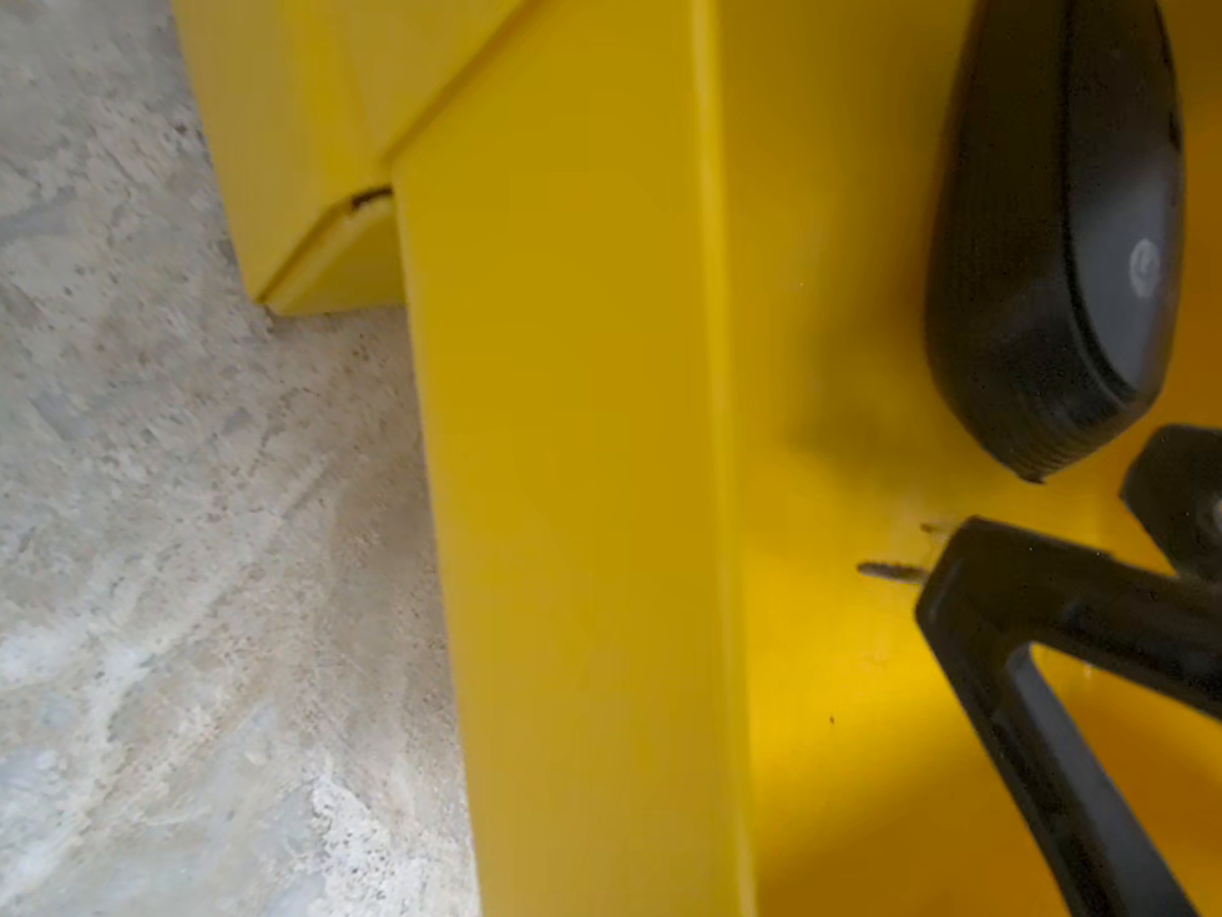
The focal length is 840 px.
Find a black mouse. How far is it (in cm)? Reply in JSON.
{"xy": [1064, 184], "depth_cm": 14.2}
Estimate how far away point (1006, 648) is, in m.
0.105
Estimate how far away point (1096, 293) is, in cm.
14.5
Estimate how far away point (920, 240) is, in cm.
16.1
